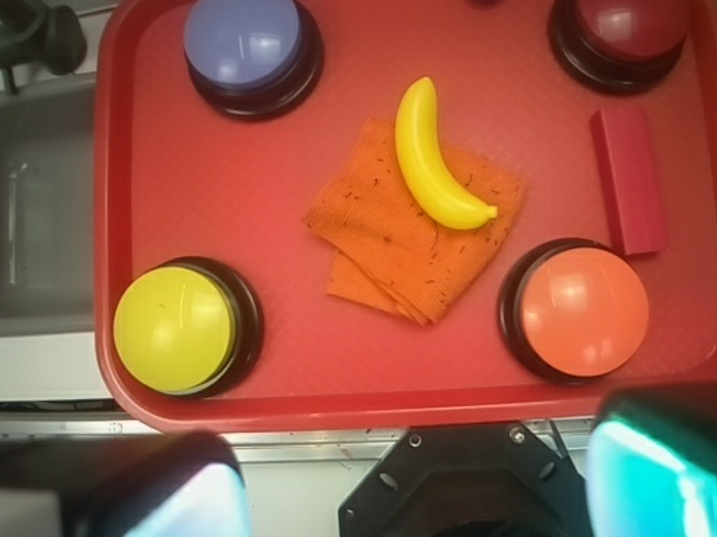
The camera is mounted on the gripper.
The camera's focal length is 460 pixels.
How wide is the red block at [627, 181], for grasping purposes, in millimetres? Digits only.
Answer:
32
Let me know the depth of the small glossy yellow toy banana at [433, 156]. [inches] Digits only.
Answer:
10.1
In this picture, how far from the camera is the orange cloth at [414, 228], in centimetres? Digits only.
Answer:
26.5
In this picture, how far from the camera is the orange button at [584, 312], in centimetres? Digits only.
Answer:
24.4
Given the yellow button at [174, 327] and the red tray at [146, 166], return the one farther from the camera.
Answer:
red tray
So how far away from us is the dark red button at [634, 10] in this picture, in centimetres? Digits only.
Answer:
25.5
